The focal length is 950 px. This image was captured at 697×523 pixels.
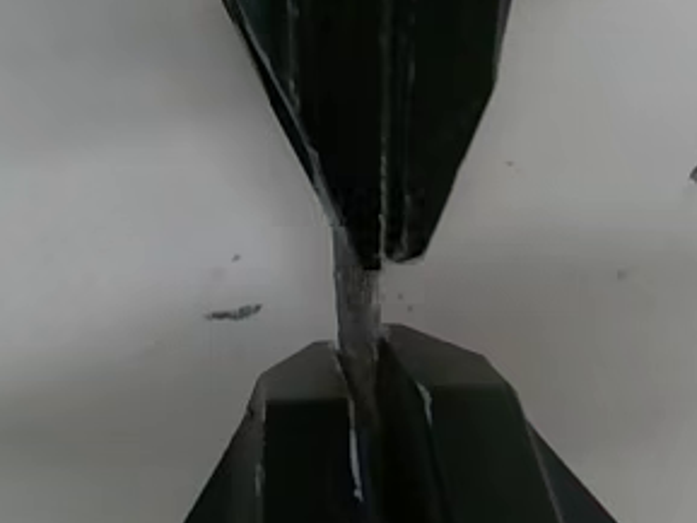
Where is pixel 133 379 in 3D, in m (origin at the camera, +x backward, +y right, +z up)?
(-0.099, -0.023, -0.013)

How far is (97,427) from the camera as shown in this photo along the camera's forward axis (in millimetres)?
98

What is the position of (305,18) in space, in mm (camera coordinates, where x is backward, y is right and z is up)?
(-75, -4, 19)

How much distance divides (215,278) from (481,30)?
0.041 meters

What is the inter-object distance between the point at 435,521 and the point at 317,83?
3.6 centimetres

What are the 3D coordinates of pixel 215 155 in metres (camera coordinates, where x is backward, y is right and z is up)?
(-0.103, -0.015, 0.012)

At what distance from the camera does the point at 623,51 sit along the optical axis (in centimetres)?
10.5

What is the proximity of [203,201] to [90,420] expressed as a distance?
2.7 centimetres

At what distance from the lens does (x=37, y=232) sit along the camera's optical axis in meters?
0.100

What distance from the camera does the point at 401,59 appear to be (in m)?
0.076

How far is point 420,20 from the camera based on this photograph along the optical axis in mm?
74

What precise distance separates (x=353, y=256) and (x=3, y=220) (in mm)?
39

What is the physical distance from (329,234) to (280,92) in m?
0.026

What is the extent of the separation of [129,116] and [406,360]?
4.1cm

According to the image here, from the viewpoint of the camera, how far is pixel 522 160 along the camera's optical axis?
0.103 meters

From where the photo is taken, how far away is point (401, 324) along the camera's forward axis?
99 mm

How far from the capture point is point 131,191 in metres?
0.102

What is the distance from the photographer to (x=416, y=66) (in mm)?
76
